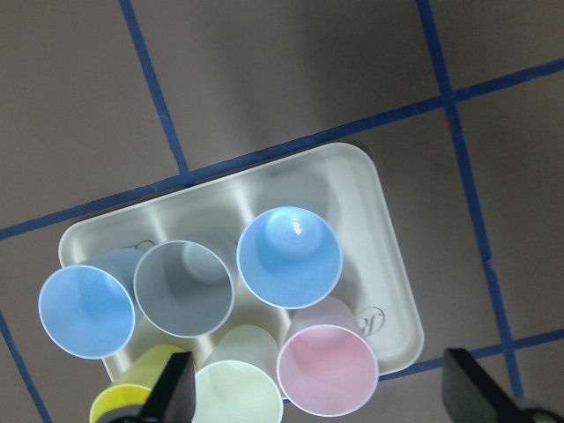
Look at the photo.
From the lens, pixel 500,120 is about 0.350 m away.
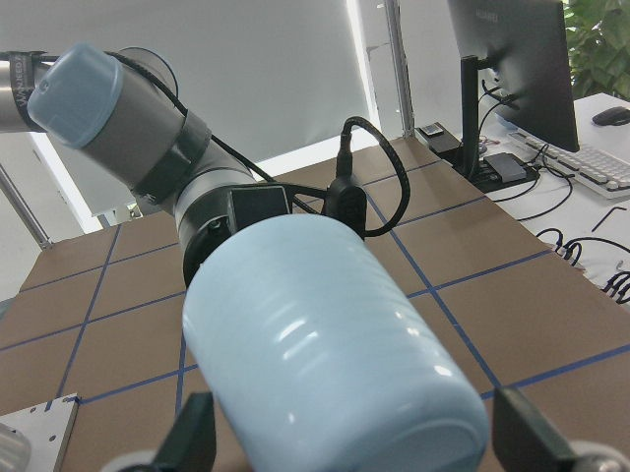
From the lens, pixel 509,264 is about 0.853 m away.
